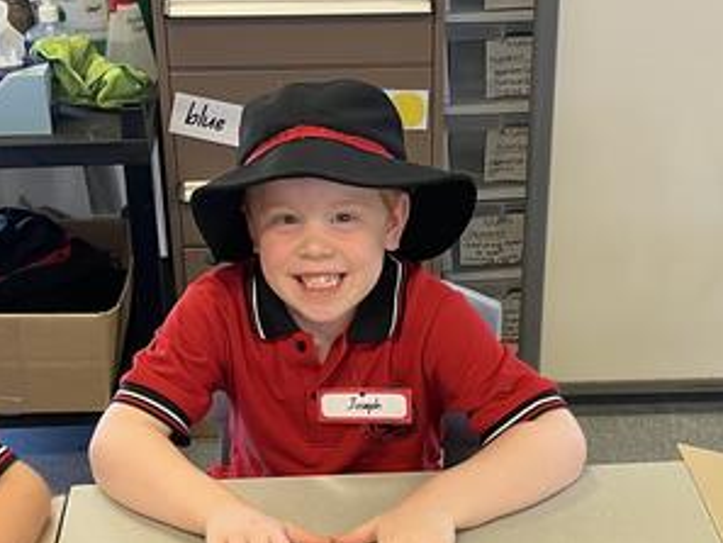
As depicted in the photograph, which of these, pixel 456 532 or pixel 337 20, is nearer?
pixel 456 532

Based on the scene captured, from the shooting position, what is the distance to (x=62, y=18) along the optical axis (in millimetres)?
2452

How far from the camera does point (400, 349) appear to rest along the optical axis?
147cm

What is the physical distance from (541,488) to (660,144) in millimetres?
1456

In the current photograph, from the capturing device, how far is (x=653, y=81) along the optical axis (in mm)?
2540

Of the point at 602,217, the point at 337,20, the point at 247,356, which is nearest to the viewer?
the point at 247,356

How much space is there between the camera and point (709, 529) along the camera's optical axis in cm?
121

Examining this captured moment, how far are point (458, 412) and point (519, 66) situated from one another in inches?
50.9

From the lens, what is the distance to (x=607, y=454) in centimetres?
264

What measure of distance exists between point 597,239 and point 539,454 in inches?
56.9

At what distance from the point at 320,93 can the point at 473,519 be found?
1.50 ft

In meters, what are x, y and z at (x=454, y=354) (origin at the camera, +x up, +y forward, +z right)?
(-0.09, 1.45, 0.10)

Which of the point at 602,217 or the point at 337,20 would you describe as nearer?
the point at 337,20

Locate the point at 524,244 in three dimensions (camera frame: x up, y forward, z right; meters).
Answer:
(0.05, 2.69, 0.33)

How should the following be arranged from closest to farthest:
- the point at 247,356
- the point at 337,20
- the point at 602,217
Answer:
the point at 247,356 → the point at 337,20 → the point at 602,217

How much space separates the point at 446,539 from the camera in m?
1.17

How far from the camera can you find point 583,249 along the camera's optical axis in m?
2.69

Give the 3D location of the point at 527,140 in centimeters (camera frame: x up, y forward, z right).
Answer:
(26, 265, 33)

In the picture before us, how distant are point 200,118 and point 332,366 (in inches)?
36.5

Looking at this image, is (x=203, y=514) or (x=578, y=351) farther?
(x=578, y=351)

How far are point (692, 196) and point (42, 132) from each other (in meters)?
1.25

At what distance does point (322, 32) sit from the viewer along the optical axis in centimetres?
225

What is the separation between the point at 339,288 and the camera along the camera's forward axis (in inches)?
54.8
